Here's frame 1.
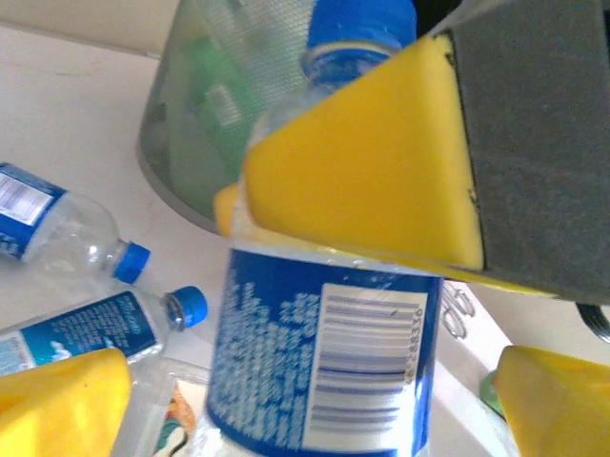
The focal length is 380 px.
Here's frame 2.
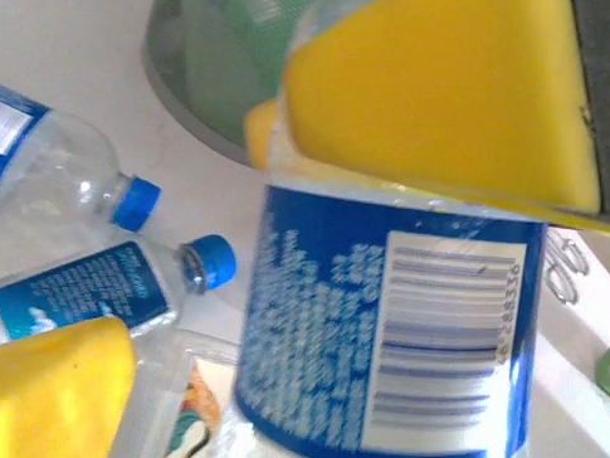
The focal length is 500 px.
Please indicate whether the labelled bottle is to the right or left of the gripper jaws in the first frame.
Left.
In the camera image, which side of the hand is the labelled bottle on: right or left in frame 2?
Left.
